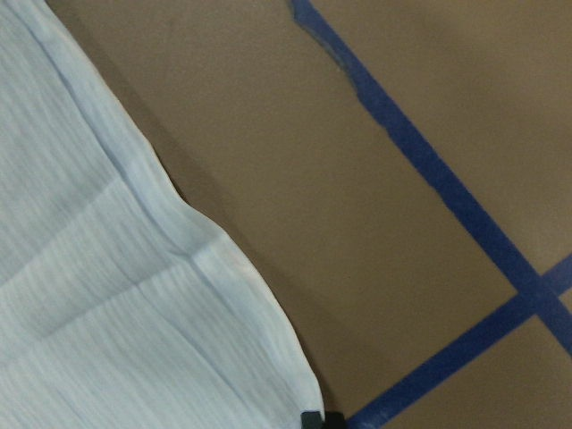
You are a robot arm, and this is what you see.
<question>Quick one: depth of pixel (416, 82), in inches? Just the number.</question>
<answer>6.4</answer>
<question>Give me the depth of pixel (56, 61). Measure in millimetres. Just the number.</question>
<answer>189</answer>
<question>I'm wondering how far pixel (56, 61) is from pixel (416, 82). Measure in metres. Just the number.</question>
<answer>0.160</answer>
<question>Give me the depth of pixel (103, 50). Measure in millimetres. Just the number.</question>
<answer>183</answer>
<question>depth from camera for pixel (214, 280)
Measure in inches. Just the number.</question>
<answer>7.0</answer>
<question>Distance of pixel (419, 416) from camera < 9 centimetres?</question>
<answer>no</answer>
